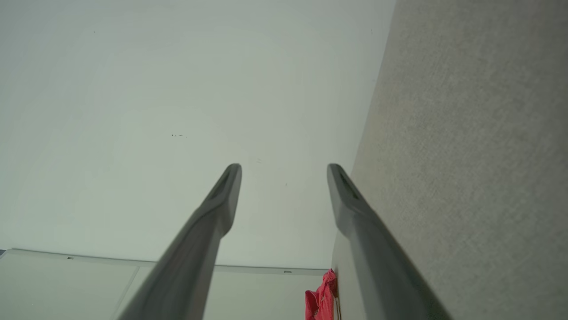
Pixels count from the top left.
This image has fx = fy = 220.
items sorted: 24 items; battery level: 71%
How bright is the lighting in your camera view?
Rather dim
Tell me the distance between the point at (321, 299) and point (199, 30).
75.4 centimeters
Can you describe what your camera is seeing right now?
My two gripper fingers are in front of a plain pale surface, with a speckled grey-beige surface on the right and something bright red near the bottom.
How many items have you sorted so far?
I have sorted 24 items so far.
What's the camera's distance to the point at (321, 299)?
57.9 centimeters
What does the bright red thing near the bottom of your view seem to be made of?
Fabric or soft plastic
Find the distance between point (241, 239) and point (289, 229).
24.5 centimeters
distance from camera to point (223, 109)?
62.0 centimeters
